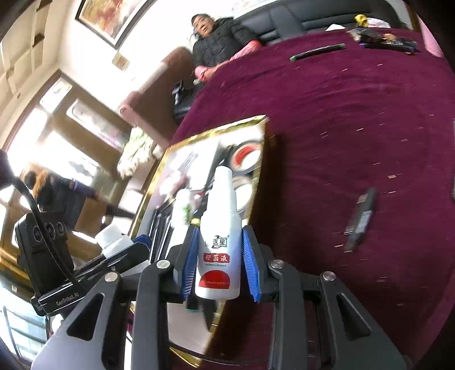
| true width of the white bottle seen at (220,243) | 0.026 m |
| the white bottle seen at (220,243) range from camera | 0.104 m |
